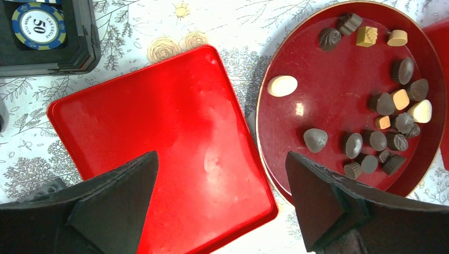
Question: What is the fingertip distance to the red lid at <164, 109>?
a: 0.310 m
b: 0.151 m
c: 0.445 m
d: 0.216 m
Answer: b: 0.151 m

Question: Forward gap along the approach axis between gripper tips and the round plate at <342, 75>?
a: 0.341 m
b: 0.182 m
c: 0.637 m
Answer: b: 0.182 m

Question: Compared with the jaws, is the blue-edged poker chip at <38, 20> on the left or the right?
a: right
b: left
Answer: b: left

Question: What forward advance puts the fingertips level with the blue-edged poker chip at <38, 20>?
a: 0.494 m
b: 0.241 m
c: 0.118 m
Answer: c: 0.118 m

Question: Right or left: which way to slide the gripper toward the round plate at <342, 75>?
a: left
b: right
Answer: b: right

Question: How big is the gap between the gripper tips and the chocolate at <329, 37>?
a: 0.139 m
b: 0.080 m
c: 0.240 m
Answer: c: 0.240 m

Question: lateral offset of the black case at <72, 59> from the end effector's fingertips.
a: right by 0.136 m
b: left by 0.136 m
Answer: b: left by 0.136 m

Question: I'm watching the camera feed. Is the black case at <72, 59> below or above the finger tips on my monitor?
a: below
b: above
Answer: b: above

